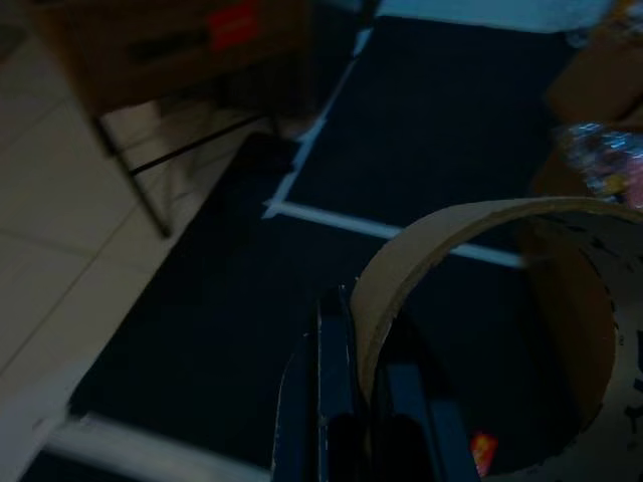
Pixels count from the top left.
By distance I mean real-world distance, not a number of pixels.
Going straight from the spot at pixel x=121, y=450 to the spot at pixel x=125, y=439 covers 0.7 inches.
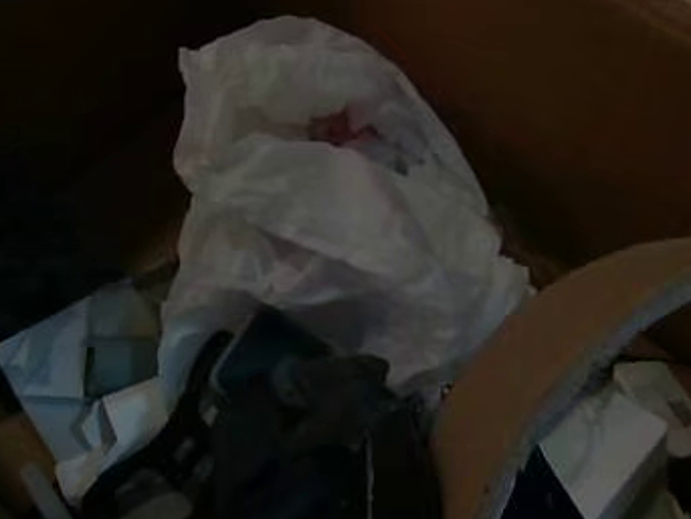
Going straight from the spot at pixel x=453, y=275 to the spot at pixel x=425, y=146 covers 3.1 inches.
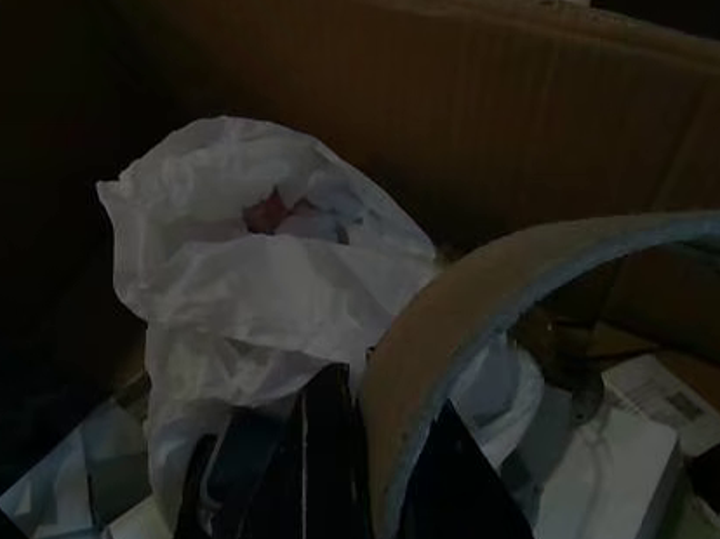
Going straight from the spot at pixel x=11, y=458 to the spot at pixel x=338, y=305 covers 8.1 inches.
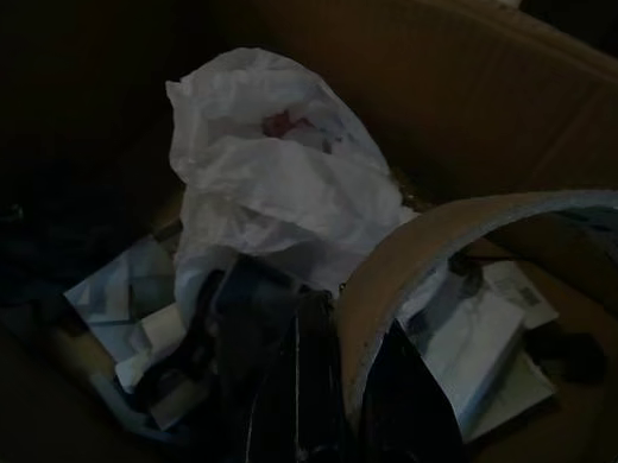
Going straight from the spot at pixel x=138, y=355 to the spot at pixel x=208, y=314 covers 3.0 inches.
